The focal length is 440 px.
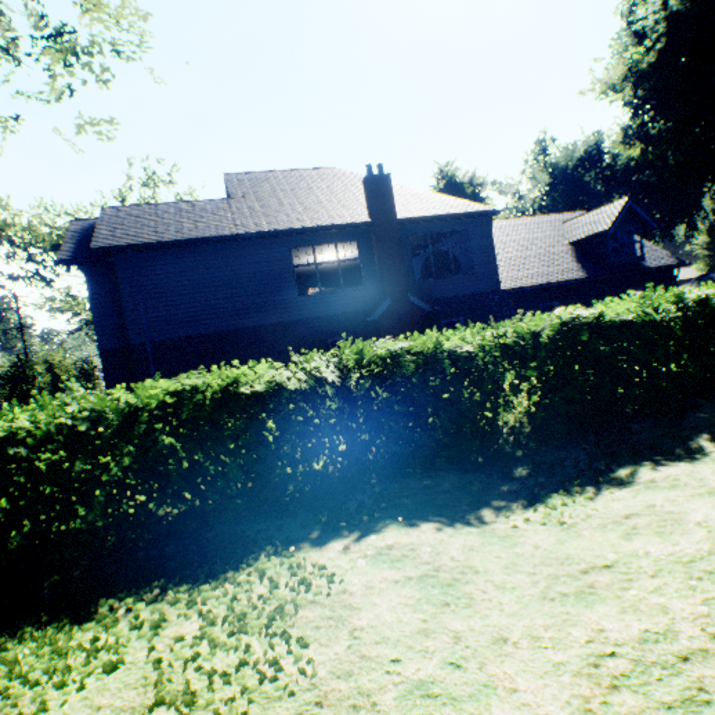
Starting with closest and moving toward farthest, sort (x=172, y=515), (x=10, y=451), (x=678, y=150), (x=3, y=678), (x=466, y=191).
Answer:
(x=3, y=678) < (x=10, y=451) < (x=172, y=515) < (x=678, y=150) < (x=466, y=191)

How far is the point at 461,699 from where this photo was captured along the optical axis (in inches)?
119

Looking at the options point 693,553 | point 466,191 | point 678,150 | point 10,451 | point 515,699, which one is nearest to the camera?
point 515,699

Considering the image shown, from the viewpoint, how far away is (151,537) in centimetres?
678

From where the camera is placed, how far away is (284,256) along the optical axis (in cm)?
1706

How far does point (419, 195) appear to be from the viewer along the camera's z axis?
20.3 meters

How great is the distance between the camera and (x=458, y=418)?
8.16 metres

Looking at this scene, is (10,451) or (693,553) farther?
(10,451)

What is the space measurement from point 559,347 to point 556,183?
2516 inches

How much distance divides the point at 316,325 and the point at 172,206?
7.82 meters

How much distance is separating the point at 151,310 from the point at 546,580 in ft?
49.7

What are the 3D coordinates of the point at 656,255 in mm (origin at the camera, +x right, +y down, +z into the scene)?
(15197, -5247, 22857)

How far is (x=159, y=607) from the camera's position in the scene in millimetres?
4698

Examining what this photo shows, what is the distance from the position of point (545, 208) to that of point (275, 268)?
59.2 meters

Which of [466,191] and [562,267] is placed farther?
[466,191]

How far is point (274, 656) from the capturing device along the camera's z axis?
3586mm

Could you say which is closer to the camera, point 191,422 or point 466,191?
point 191,422

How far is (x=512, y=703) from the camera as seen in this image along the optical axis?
301 cm

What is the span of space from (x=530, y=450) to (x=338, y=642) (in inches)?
227

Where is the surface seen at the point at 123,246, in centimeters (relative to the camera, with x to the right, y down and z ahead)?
(-808, -383, 1510)

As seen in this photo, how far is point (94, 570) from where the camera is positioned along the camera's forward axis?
603cm

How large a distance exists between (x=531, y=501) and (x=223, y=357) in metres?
12.7

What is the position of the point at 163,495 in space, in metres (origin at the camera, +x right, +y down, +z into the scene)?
(-2.98, 2.11, 6.73)
